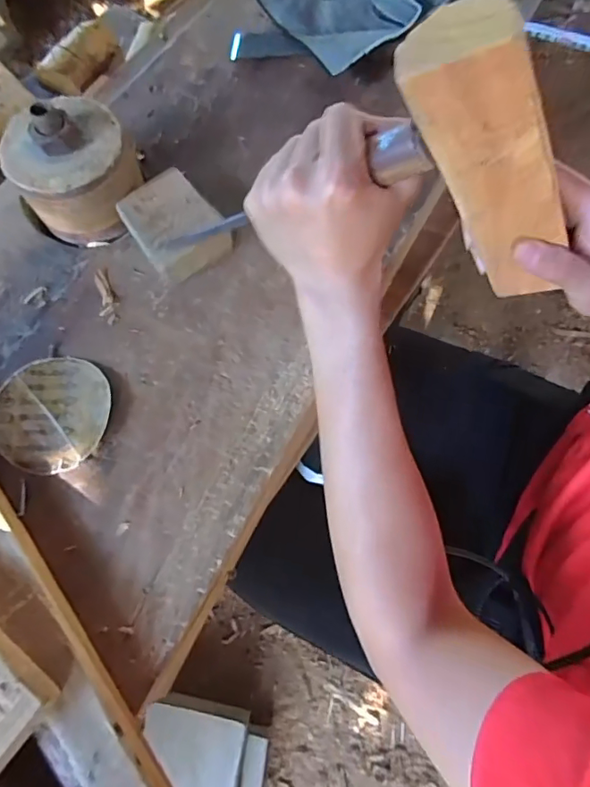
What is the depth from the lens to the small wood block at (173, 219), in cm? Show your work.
Edge pixels: (144, 183), (205, 268)
Physical size parallel to the image plane ~ 9.3 cm
Size in the image = sqrt((205 - 144)**2 + (268 - 183)**2) = 105 px
Focal length ~ 500 px
Distance from the camera = focal length * physical size / size in the image = 500 * 9.3 / 105 = 44.3 cm
